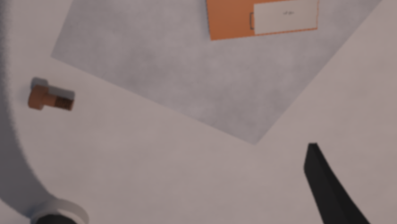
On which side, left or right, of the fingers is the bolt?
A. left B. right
A.
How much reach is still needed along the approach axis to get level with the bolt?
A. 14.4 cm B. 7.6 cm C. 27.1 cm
C.
